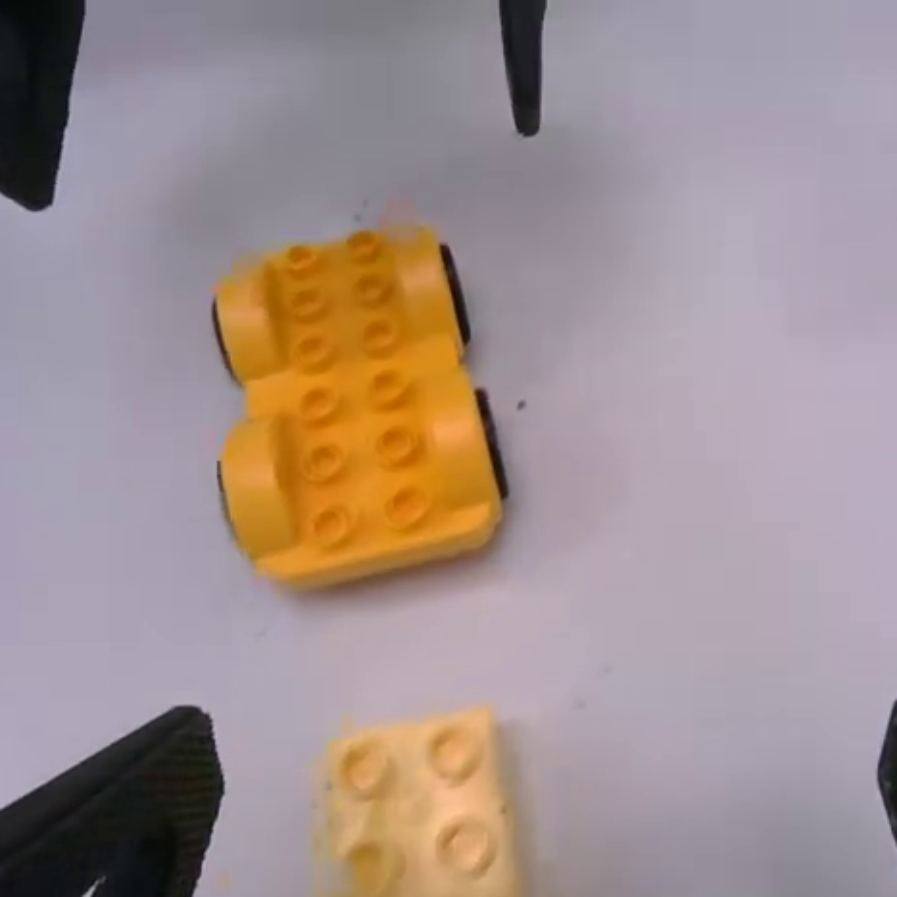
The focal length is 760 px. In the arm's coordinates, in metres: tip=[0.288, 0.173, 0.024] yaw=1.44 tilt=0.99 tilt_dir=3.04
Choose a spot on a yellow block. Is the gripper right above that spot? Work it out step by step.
Yellow block: at (427, 828)
Going straight down, the gripper lands at: (562, 810)
Gap right in the image ≈ -0.024 m
Gap up in the image ≈ -0.005 m
Image right, in the arm's axes = (cos(yaw), sin(yaw)) = (cos(1.44), sin(1.44)) = (0.130, 0.991)
Image up, in the arm's axes = (-sin(yaw), cos(yaw)) = (-0.991, 0.130)
Move = gap right * image right + gap up * image up = -0.024 * (0.130, 0.991) + (-0.005) * (-0.991, 0.130) = (0.002, -0.024) m
New position = tip + move = (0.288, 0.173) + (0.002, -0.024) = (0.290, 0.149) m
Length of the move = sqrt(0.002^2 + (-0.024)^2) = 0.024 m
Lined up (within 0.02 m)? 0.024 >= 0.02, so no
